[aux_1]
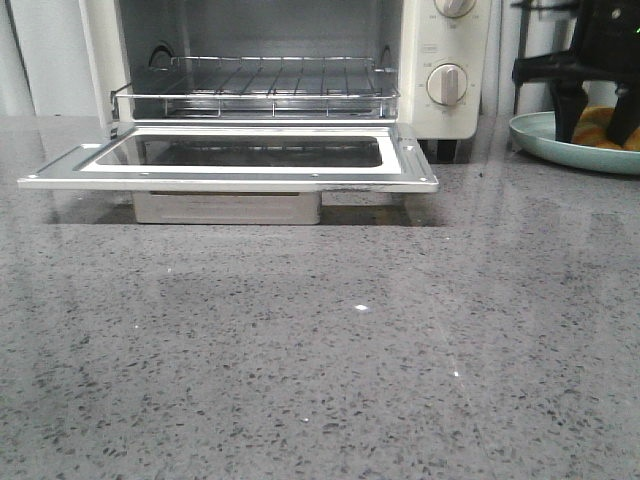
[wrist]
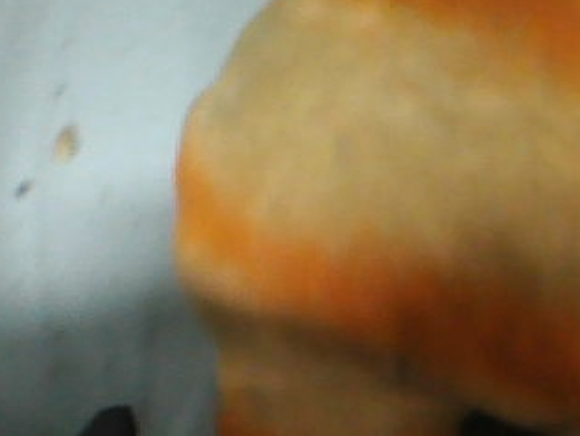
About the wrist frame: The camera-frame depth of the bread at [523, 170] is 10 cm.
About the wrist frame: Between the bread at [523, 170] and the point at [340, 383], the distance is 3 cm.
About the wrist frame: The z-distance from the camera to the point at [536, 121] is 10 cm.
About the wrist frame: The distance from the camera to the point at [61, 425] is 13 cm.
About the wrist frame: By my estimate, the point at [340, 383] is 10 cm from the camera.
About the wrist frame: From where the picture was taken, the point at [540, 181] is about 10 cm away.
